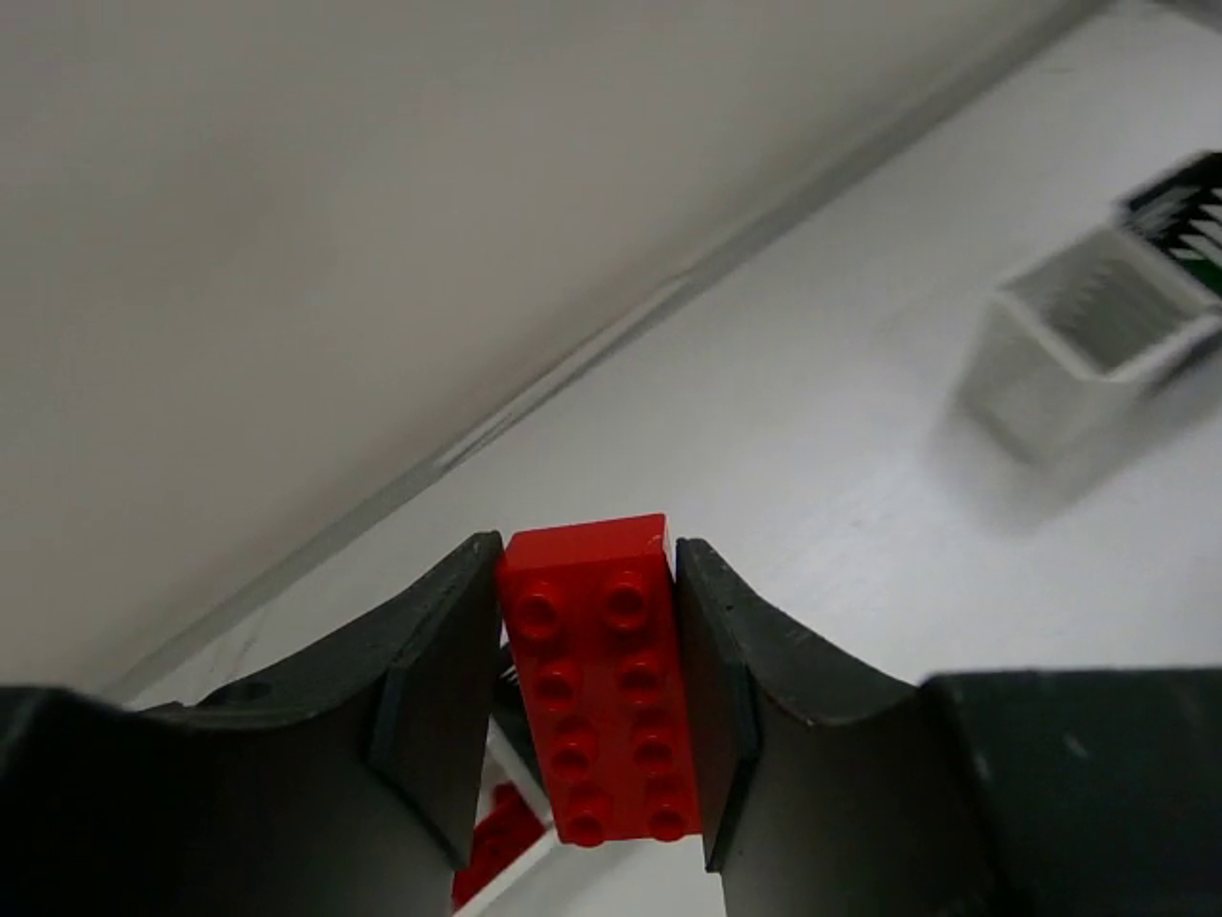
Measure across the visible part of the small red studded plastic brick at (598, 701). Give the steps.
Actual size ≈ 6.4 cm
Opposite edges: (579, 525), (614, 838)
Size in the image = √((614 − 579)² + (838 − 525)²) = 315 px
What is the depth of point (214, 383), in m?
0.41
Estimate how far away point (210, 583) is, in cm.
52.7
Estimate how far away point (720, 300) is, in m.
0.57
